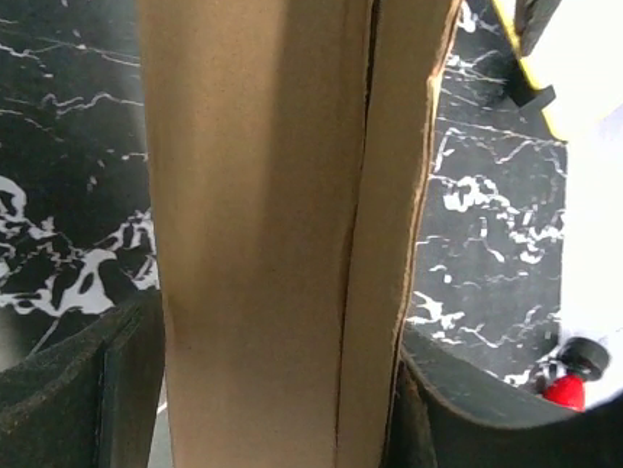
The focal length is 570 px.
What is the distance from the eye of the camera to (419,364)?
96 millimetres

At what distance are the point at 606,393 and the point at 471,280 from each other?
0.23m

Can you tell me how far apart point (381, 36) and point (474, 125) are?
361mm

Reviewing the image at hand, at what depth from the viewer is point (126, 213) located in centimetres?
24.4

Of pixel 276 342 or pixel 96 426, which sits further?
pixel 276 342

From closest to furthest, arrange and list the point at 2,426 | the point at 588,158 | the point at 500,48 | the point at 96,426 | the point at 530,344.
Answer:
1. the point at 2,426
2. the point at 96,426
3. the point at 500,48
4. the point at 530,344
5. the point at 588,158

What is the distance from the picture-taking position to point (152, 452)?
25.8 cm

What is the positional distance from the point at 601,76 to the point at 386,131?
0.43m

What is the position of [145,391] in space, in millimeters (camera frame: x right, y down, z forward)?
(-39, 37, 133)

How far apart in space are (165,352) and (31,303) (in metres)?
0.11

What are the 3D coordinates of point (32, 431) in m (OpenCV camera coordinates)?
(-0.036, 0.025, 0.071)

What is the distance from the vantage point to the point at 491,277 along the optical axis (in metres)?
0.46

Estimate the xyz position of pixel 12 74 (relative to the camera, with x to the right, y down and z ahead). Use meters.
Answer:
(-0.113, -0.060, 0.209)

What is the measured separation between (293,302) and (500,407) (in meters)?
0.05

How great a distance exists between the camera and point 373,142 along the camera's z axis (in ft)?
0.31

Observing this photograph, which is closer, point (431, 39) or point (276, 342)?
point (431, 39)

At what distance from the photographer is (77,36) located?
225mm

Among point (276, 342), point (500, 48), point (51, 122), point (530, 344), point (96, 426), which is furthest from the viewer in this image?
point (530, 344)

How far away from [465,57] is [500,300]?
19.5 cm

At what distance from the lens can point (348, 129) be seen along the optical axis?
100mm

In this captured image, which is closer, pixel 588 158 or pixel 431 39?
pixel 431 39

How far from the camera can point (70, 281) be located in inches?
8.99

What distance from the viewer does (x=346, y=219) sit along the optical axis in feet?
0.35
